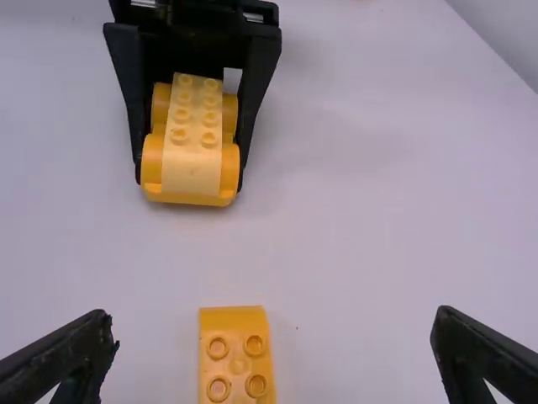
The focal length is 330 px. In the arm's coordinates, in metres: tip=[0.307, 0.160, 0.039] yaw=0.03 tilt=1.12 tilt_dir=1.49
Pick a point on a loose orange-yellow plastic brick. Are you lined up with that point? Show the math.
Loose orange-yellow plastic brick: pixel (236, 353)
Spot straight below the gripper: (245, 369)
Offset right in the picture ≈ -0.004 m
Offset up in the picture ≈ 0.006 m
Picture right, in the arm's axes = (cos(yaw), sin(yaw)) = (cos(0.03), sin(0.03)) = (1.000, 0.030)
Picture up, in the arm's axes = (-sin(yaw), cos(yaw)) = (-0.030, 1.000)
Move = offset right × picture right + offset up × picture up = -0.004 × (1.000, 0.030) + 0.006 × (-0.030, 1.000) = (-0.004, 0.006) m
Goal = tip + move = (0.307, 0.160) + (-0.004, 0.006) = (0.303, 0.166) m
Length of the move = √((-0.004)² + 0.006²) = 0.007 m
Lined up (within 0.02 m)? 0.007 < 0.02, so yes
